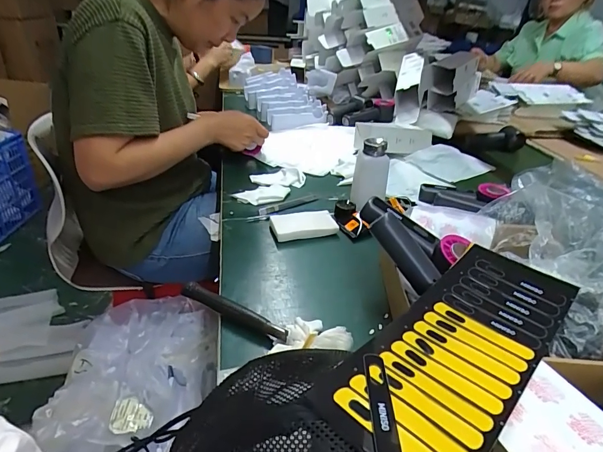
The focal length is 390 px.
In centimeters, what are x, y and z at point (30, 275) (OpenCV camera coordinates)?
(-110.3, 20.1, 157.9)

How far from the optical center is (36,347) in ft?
4.120

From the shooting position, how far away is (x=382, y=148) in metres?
0.649

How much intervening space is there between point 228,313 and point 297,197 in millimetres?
335

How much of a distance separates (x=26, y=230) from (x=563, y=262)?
2012 millimetres

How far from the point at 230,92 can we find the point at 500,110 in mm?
890

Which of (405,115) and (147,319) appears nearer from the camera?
(147,319)

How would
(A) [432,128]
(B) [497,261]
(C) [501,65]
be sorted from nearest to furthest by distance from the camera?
(B) [497,261] < (A) [432,128] < (C) [501,65]

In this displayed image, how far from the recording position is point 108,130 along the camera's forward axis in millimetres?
645

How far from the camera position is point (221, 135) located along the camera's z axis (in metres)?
0.786

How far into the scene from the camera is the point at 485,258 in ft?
1.483

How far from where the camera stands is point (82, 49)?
0.609m

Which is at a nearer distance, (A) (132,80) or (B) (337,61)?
(A) (132,80)

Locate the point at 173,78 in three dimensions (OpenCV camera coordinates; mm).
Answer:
(-253, -292, 769)

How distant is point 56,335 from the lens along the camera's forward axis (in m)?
1.284

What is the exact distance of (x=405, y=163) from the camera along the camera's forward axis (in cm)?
90.6

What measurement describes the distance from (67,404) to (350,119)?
85.9cm

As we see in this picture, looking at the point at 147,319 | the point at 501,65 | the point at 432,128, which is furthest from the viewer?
the point at 501,65

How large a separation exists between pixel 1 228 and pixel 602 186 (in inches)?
83.67

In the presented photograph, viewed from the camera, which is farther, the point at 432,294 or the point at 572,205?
the point at 572,205

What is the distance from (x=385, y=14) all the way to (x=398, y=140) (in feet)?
2.158

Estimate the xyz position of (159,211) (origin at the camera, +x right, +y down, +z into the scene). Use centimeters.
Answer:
(-28.5, -2.8, 77.9)

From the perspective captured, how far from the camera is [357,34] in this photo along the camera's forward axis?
3.983 feet
